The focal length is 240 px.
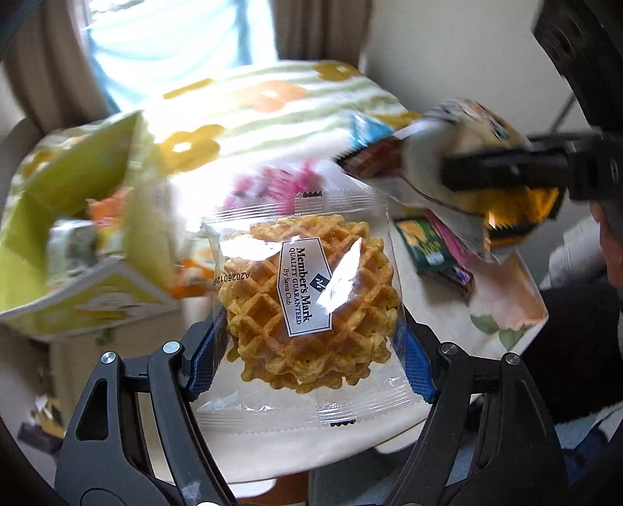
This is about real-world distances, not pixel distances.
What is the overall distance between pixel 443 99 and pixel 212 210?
37.65 inches

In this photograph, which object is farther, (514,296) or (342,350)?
(514,296)

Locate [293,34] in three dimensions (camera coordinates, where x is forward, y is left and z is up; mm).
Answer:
(945, 98, 1093)

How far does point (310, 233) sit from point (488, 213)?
0.089 meters

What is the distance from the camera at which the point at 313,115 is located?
746 millimetres

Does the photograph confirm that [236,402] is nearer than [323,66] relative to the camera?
Yes

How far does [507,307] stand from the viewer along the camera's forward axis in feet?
0.761

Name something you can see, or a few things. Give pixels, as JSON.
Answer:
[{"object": "clear-wrapped waffle", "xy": [308, 300]}, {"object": "chip bag", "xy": [463, 129]}]

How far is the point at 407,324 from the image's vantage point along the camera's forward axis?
97 millimetres

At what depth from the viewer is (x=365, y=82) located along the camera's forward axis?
34.01 inches

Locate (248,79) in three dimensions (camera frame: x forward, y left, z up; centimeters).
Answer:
(87.0, 27.9, 69.9)

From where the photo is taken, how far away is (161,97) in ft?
2.721

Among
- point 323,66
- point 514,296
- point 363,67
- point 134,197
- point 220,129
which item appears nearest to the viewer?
point 134,197

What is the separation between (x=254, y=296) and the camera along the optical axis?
10.3cm

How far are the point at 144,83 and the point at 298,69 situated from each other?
3.102 feet

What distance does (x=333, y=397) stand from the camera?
190 millimetres

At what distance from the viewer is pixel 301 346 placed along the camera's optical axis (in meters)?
0.094

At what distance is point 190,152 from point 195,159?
4.6 cm
